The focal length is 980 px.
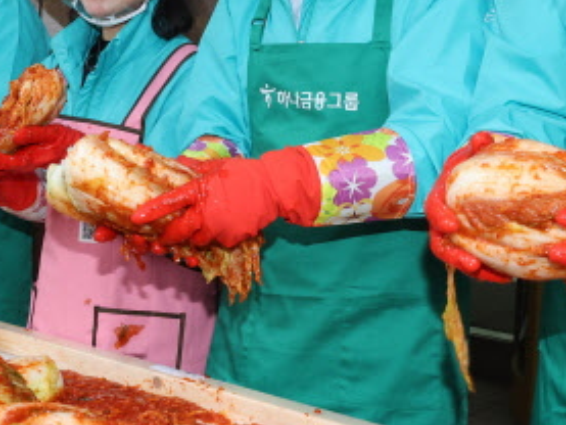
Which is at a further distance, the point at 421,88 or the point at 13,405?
the point at 421,88

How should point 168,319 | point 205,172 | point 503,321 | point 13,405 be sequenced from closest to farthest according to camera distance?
point 13,405 → point 205,172 → point 168,319 → point 503,321

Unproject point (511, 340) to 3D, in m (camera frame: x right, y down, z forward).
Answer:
(1.18, 0.65, 5.21)

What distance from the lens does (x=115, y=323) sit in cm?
285

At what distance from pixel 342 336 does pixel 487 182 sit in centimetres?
100

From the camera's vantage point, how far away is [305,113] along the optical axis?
238cm

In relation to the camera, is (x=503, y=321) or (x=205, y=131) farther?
(x=503, y=321)

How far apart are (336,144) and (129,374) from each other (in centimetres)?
61

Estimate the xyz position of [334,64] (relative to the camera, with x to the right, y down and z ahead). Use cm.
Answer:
(12, -35, 233)

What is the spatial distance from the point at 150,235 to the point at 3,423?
0.66 meters

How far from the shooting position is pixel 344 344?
7.75 ft

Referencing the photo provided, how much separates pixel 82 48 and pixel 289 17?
95cm

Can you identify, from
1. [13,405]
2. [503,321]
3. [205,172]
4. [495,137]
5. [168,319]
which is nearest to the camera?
[13,405]

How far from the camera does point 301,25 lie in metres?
2.44

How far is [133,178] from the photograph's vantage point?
1827mm

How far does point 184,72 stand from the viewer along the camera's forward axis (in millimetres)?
2960

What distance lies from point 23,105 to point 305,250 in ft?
2.77

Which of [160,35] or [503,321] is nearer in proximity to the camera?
[160,35]

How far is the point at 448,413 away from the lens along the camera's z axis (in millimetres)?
2416

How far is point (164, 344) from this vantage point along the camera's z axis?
2.86 meters

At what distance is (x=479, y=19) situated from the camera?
2288 mm

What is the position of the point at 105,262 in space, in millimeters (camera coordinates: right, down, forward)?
(-517, 143, 2868)

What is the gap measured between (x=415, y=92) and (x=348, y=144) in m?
0.27
